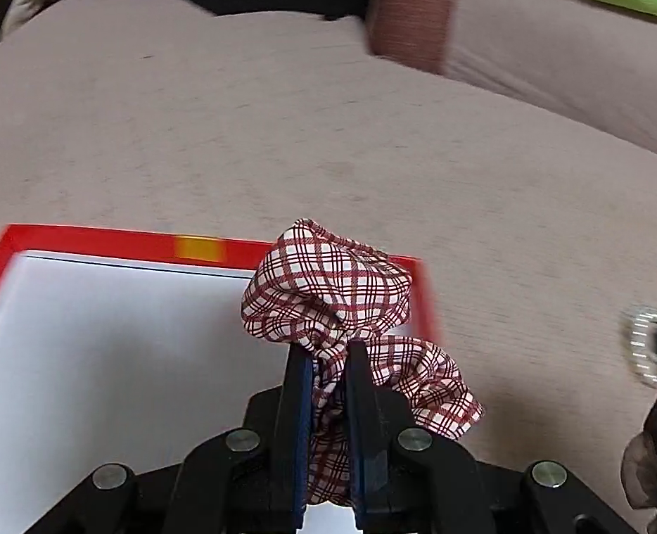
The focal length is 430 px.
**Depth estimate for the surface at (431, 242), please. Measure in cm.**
About 28 centimetres.

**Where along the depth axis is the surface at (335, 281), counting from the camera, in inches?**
About 5 inches.

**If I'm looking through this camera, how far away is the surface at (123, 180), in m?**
About 0.28 metres.

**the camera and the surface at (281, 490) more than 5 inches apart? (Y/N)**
N.

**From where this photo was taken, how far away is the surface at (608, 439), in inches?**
About 8 inches.

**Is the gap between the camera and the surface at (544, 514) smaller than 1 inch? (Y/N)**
N.

